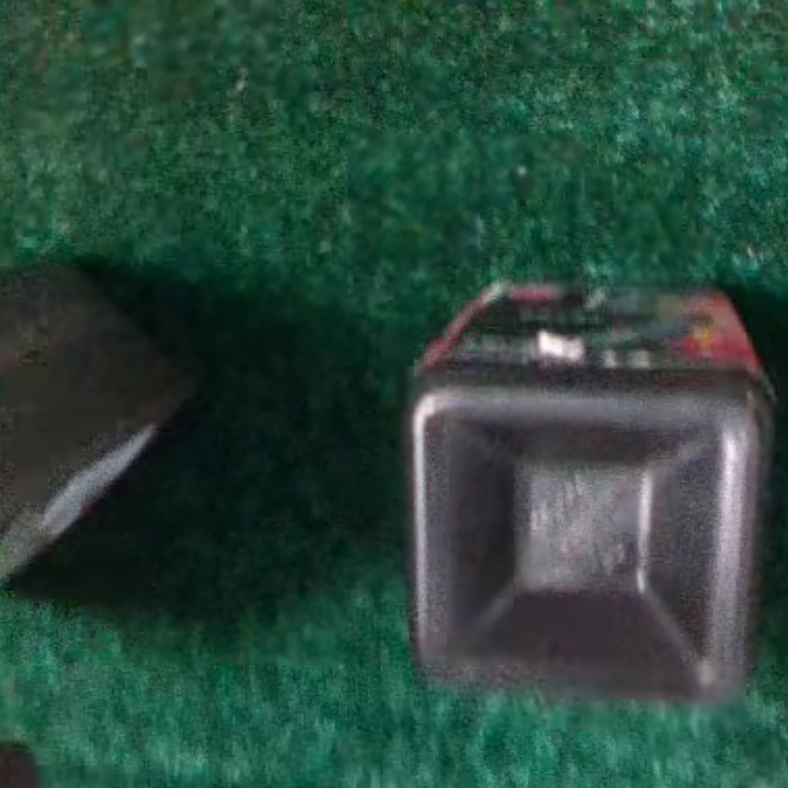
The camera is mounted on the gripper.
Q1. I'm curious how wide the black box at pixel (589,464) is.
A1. 1.5 inches

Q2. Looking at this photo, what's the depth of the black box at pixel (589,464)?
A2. 5.5 inches

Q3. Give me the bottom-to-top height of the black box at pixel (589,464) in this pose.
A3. 3.1 inches

